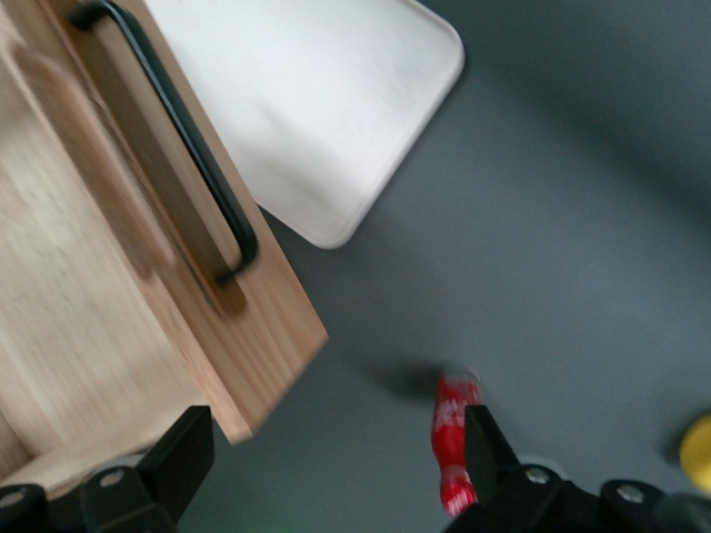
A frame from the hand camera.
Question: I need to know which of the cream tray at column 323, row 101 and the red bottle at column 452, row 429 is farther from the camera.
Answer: cream tray

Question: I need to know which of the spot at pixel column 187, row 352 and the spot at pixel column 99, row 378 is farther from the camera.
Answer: spot at pixel column 99, row 378

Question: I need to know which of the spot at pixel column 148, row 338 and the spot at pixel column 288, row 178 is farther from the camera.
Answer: spot at pixel column 288, row 178

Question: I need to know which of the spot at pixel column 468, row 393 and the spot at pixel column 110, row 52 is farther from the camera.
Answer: spot at pixel column 468, row 393

